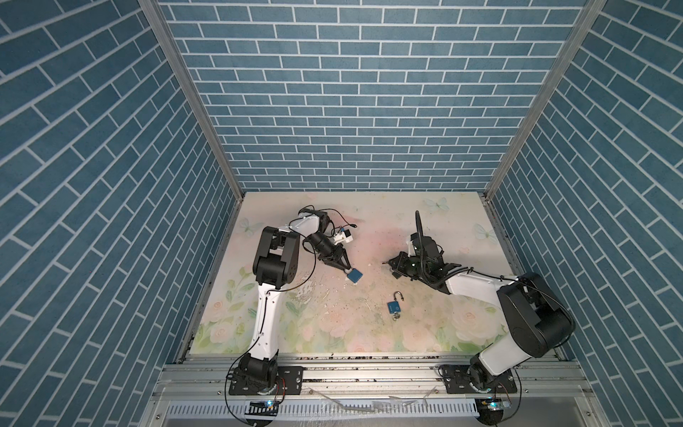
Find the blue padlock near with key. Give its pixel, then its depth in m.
(393, 307), 0.883 m
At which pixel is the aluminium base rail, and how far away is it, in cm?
(339, 390), 74.6 cm
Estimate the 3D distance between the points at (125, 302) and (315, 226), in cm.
50.7
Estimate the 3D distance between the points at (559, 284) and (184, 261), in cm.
123.6
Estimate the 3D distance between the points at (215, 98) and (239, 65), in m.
0.162
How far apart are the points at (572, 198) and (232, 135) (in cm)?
119.6
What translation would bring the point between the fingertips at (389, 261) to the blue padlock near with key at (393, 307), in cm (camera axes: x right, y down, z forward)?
0.9, 14.5, -5.2
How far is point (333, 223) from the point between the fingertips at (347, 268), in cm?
17.3
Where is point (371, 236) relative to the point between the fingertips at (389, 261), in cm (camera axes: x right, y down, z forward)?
-5.3, -7.8, 14.7
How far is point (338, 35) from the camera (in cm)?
77.2
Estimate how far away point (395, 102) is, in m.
0.929
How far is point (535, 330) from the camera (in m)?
0.454
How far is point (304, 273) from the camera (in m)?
0.976
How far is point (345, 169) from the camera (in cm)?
116.4
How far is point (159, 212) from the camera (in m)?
0.754
